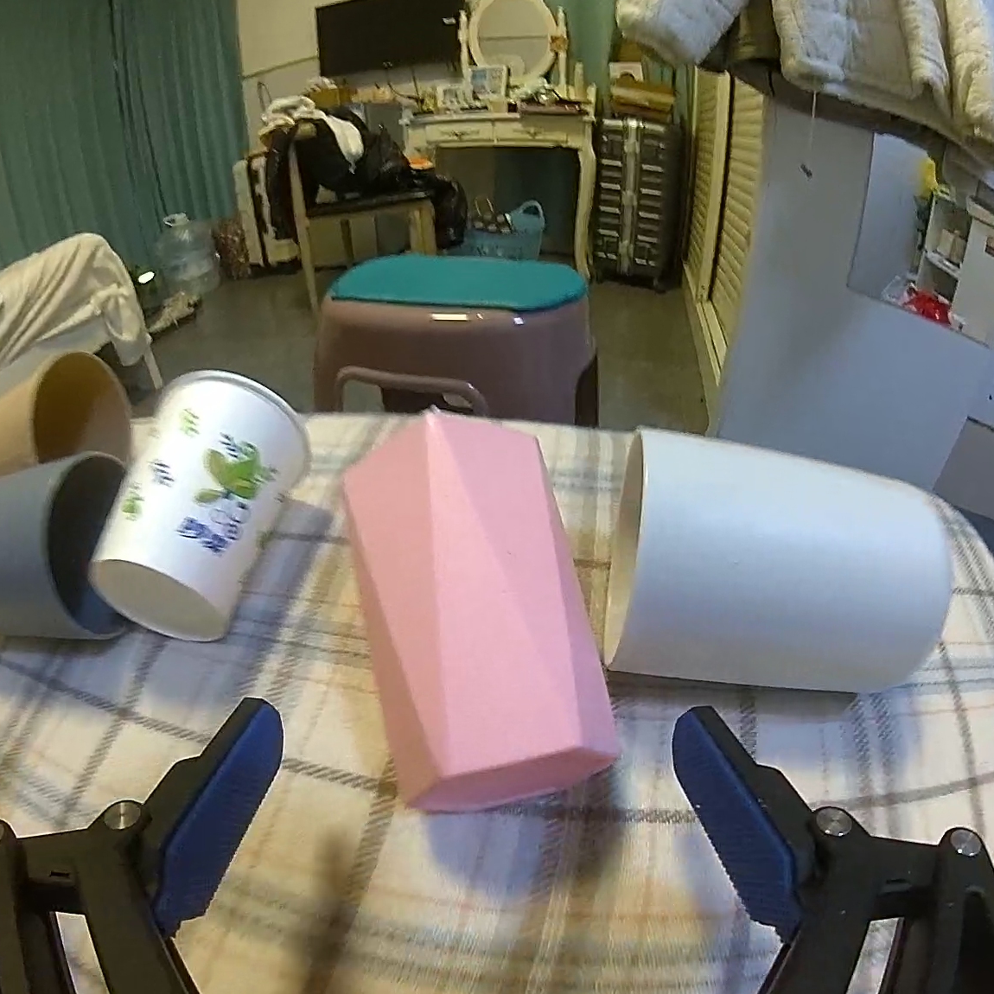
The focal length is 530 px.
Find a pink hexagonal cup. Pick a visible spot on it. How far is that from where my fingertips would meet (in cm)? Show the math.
Where the fingertips would meet: pixel (484, 706), depth ≈ 12.9 cm
Pink hexagonal cup: pixel (481, 640), depth ≈ 11.2 cm
Forward = object depth - fingertip depth = 11.2 - 12.9 = -1.7 cm
Right of the fingertips ≈ -0.1 cm
Down from the fingertips ≈ -1.9 cm
Distance = √(forward² + right² + down²) = √((-1.7)² + (-0.1)² + (-1.9)²) = 2.6 cm
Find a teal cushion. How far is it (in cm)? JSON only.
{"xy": [419, 281], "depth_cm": 57.7}
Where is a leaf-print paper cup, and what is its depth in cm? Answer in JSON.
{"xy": [218, 468], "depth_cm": 16.2}
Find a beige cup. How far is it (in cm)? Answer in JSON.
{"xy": [73, 406], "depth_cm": 22.2}
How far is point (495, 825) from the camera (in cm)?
13.2
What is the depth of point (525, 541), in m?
0.129
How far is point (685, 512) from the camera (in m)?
0.119
